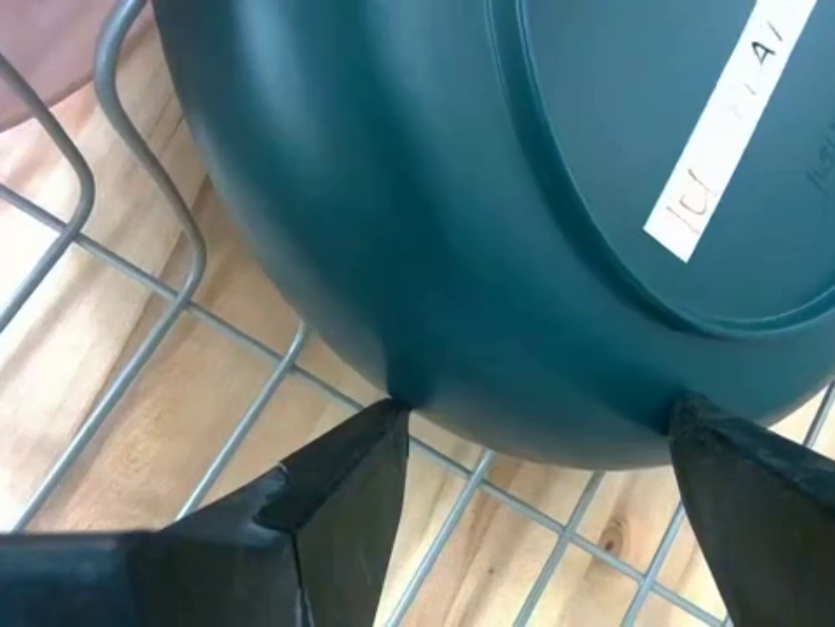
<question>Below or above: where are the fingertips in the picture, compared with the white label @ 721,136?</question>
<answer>below</answer>
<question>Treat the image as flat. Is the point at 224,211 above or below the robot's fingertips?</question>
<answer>above</answer>
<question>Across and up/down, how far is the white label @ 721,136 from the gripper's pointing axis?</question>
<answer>1.4 in right, then 2.0 in up</answer>
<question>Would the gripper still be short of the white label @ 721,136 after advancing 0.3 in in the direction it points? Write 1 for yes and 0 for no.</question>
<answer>1</answer>
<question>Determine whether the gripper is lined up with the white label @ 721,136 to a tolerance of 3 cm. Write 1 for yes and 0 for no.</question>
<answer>0</answer>
